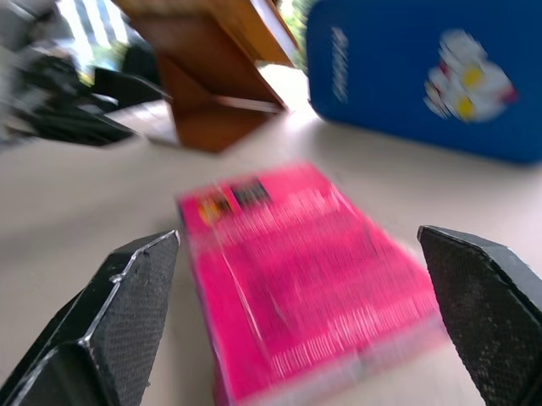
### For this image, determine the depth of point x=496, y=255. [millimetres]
71 mm

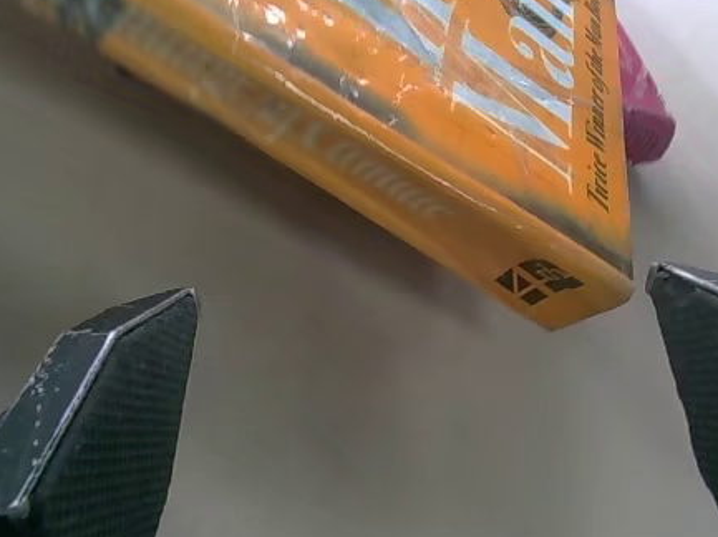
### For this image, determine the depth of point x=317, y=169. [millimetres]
127 mm

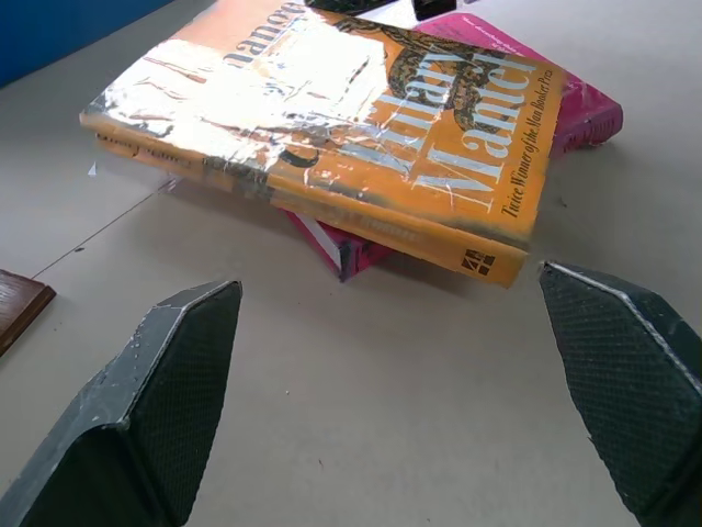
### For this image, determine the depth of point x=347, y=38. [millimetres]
252 mm

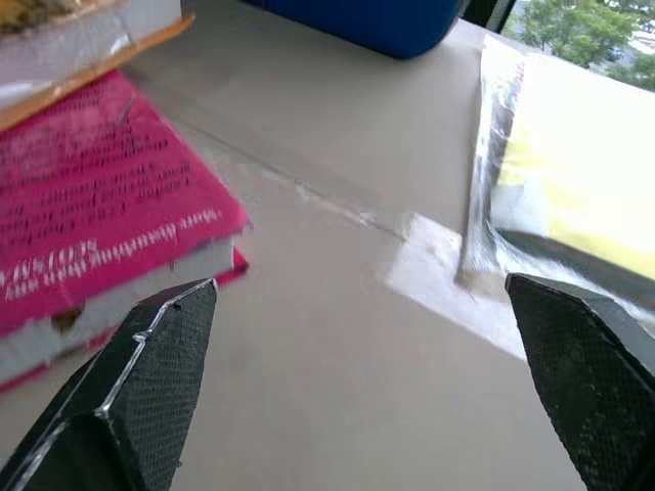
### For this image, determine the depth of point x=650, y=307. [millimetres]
200 mm

